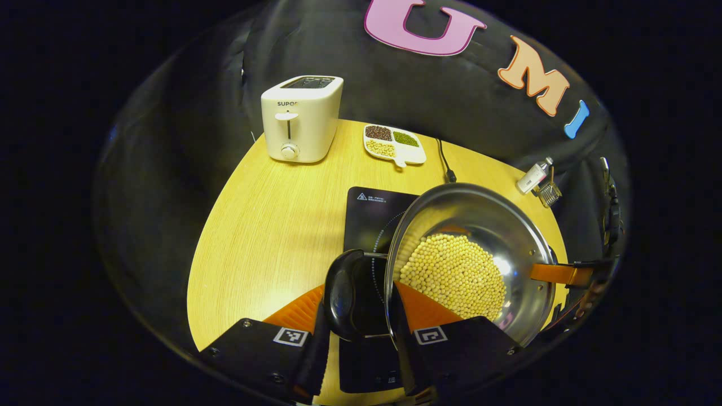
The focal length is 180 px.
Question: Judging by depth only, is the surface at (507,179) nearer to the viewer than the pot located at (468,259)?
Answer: no

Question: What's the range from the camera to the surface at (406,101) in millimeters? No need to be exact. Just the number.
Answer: 403

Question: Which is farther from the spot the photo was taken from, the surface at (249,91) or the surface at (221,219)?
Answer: surface at (249,91)

